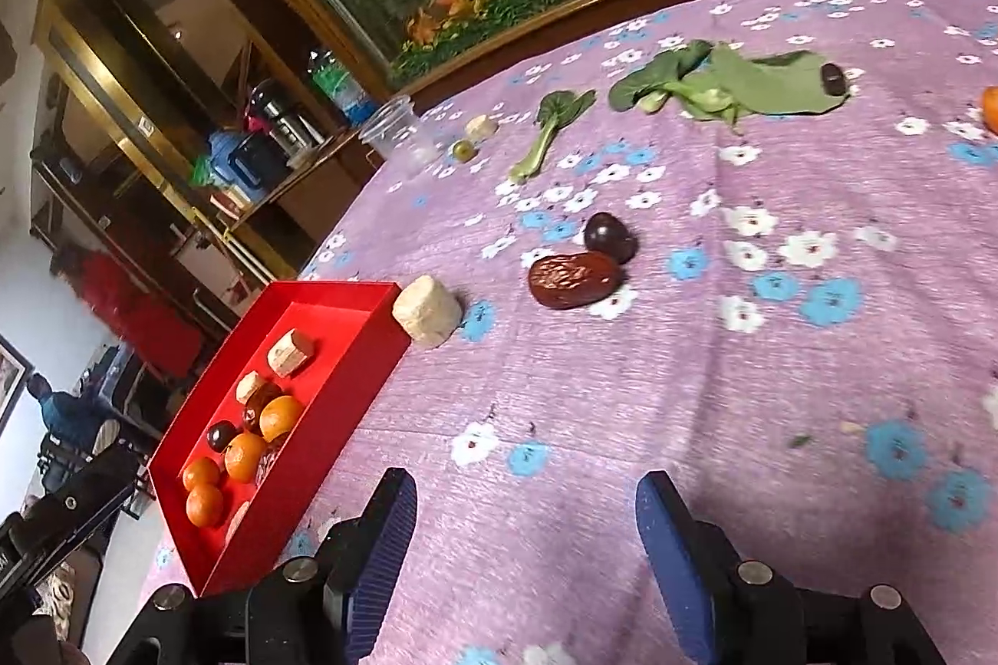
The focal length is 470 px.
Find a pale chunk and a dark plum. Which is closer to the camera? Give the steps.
Pale chunk: pixel (428, 311), depth ≈ 26.6 cm
Dark plum: pixel (610, 238), depth ≈ 22.6 cm
Compare the depths: 22.6 < 26.6
Answer: dark plum
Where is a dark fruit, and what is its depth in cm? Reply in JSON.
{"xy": [832, 78], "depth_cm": 22.1}
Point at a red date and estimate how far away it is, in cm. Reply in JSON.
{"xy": [574, 280], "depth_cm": 22.0}
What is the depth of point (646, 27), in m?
0.476
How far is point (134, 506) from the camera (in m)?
2.619
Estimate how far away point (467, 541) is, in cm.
18.3
